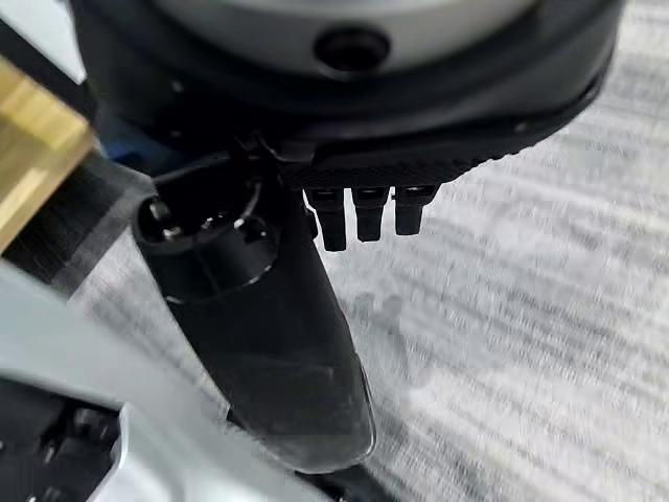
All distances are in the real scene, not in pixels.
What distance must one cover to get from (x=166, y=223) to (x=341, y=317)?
0.048 meters

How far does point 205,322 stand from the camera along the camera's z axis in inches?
2.54

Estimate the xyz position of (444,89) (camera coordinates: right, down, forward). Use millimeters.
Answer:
(17, -25, 47)

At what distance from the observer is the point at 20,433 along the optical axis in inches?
5.06

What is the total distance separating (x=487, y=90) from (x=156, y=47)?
4.8cm

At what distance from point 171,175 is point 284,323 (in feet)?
0.120

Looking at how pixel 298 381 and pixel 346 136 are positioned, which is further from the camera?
pixel 298 381

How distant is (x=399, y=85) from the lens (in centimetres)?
4.7

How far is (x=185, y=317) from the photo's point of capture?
64 millimetres

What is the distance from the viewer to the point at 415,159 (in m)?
0.061

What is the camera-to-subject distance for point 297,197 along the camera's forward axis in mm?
71

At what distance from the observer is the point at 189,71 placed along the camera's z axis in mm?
45

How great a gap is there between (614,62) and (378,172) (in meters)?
0.407

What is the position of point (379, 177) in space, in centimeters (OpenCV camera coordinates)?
(1.0, -1.8, 6.9)

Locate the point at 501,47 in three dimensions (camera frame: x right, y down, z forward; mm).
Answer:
(23, -29, 43)

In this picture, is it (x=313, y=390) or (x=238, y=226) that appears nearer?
(x=238, y=226)

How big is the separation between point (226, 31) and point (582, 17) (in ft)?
0.157

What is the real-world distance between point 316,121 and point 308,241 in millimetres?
29

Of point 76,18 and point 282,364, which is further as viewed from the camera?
point 282,364

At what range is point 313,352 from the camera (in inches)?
2.97

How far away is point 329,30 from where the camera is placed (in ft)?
0.134
